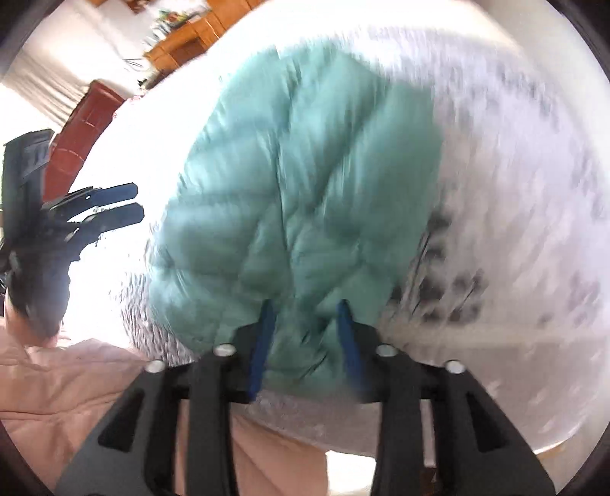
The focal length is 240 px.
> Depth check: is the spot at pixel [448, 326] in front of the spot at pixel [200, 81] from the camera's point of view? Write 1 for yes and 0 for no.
1
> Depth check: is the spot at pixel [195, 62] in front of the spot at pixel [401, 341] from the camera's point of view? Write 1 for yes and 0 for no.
0
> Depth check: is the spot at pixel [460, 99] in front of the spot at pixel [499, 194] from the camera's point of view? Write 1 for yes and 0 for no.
0
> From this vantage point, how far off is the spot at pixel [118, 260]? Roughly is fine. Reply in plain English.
322 millimetres or so.
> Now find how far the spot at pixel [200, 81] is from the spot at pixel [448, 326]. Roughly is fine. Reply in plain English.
Straight line: 657 millimetres.
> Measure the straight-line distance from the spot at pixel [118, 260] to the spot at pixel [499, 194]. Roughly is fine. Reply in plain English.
Just about 577 millimetres.
